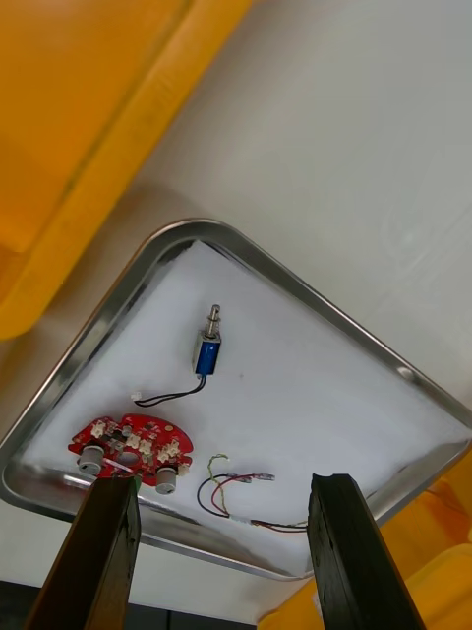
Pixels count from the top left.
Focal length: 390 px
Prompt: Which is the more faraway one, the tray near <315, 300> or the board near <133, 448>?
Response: The board.

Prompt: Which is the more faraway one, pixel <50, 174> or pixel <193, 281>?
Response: Pixel <193, 281>.

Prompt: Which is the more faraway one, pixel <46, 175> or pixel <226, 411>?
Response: Pixel <226, 411>.

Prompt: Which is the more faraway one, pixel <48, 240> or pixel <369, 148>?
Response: Pixel <369, 148>.

